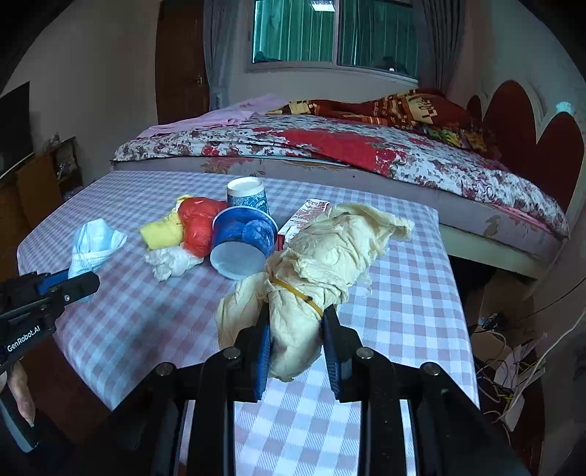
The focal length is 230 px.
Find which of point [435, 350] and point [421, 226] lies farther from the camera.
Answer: Point [421, 226]
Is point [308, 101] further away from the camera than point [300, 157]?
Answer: Yes
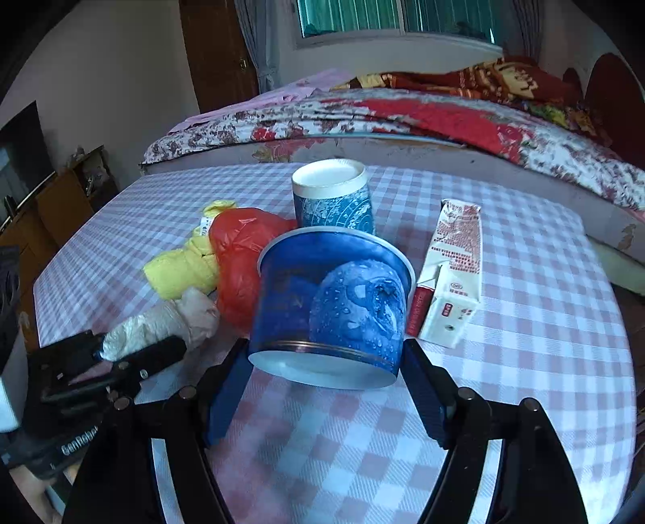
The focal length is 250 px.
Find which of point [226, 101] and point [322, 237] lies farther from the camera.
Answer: Point [226, 101]
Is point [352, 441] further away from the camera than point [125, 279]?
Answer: No
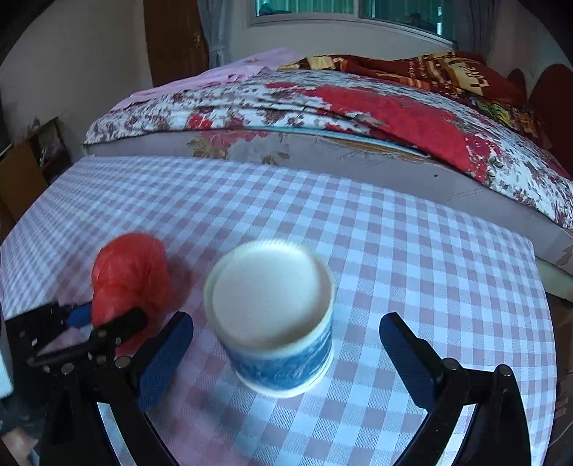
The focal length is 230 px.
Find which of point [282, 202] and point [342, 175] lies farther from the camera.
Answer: Point [342, 175]
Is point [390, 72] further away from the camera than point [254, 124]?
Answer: Yes
